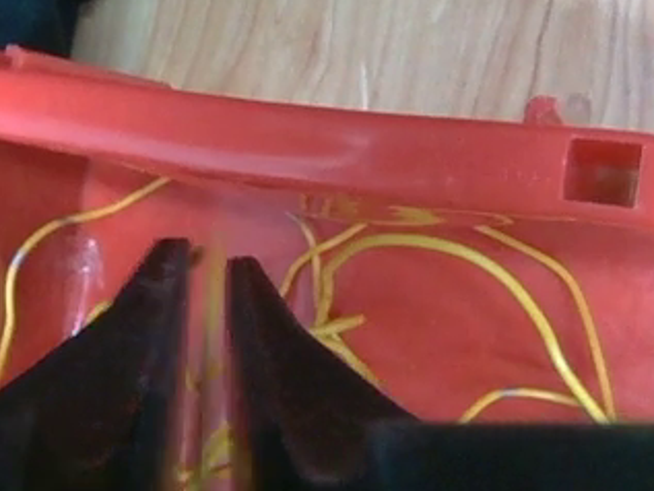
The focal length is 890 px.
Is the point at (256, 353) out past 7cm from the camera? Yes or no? yes
